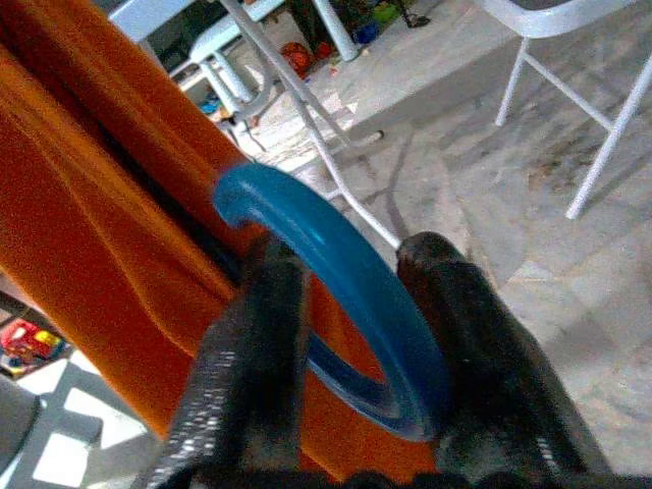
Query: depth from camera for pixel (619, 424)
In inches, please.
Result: 23 in
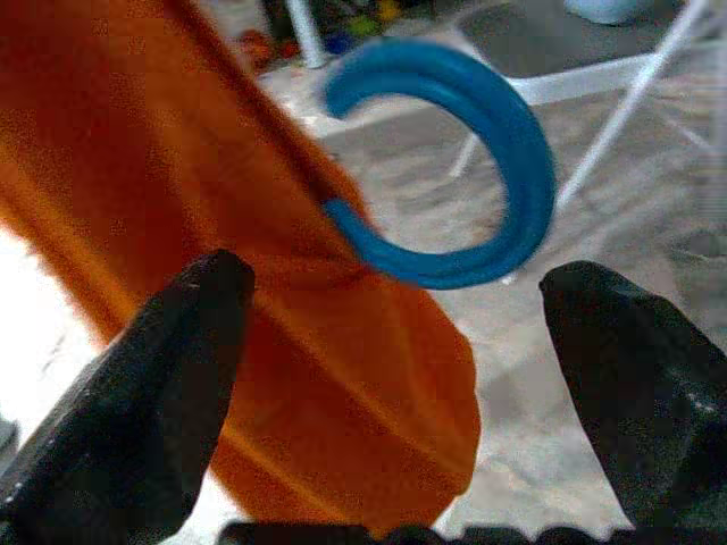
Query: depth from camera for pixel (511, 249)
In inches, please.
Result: 4 in
